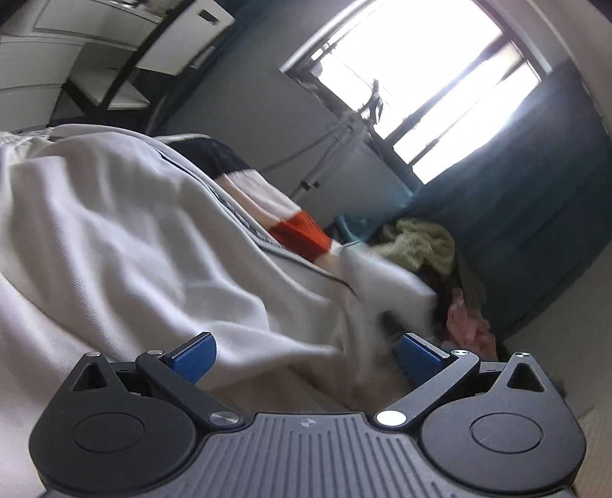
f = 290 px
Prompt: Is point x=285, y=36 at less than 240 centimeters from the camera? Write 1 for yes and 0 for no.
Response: 1

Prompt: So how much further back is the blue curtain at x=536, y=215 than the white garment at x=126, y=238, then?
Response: Roughly 116.5 centimeters farther from the camera.

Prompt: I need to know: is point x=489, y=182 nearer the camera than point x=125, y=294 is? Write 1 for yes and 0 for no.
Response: 0

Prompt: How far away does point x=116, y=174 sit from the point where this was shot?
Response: It's roughly 20.8 centimeters from the lens.

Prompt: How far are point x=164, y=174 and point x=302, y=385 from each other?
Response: Roughly 25.1 centimeters in a straight line.

